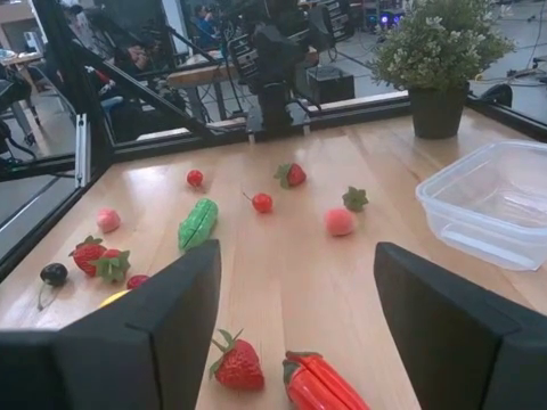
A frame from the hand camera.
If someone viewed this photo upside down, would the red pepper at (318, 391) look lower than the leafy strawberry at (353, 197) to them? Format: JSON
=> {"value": "no"}
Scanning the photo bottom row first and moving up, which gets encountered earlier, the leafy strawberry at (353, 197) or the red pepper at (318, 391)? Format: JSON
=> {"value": "the red pepper"}
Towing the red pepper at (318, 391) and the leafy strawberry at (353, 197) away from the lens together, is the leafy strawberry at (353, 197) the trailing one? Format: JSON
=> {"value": "no"}
